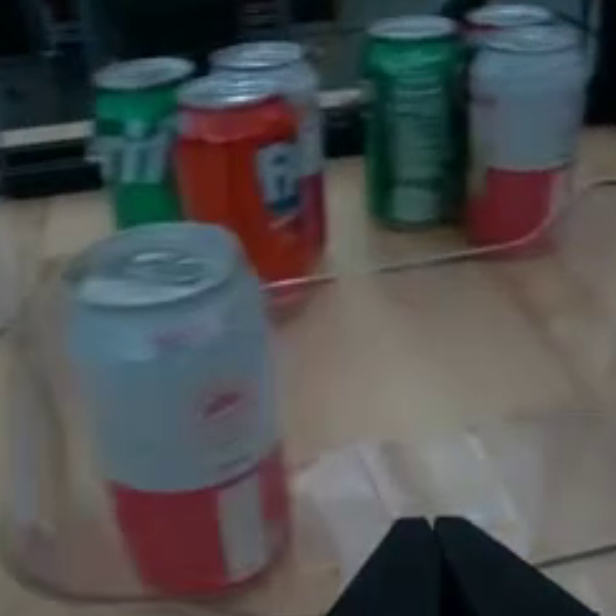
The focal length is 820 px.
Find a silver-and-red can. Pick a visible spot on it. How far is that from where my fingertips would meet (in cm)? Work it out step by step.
Where the fingertips would meet: at (421, 559), depth ≈ 11.0 cm
Silver-and-red can: at (168, 333), depth ≈ 23.7 cm
Forward = object depth − fingertip depth = 23.7 − 11.0 = 12.7 cm
Right of the fingertips ≈ -6.1 cm
Down from the fingertips ≈ -4.3 cm
Straight-line distance = √(forward² + right² + down²) = √(12.7² + (-6.1)² + (-4.3)²) = 14.7 cm
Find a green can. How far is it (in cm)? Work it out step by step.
Pixel: (417, 54)
Edge pixels: (414, 16), (414, 226)
Apparent size = 226 − 16 = 210 px
Actual size ≈ 12.7 cm
Distance = focal length × actual size ÷ apparent size = 820 × 12.7 ÷ 210 = 49.6 cm
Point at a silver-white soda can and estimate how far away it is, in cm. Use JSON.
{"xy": [269, 57], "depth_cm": 45.9}
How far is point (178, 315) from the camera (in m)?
0.24
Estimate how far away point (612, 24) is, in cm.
67.1
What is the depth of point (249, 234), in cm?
42.7
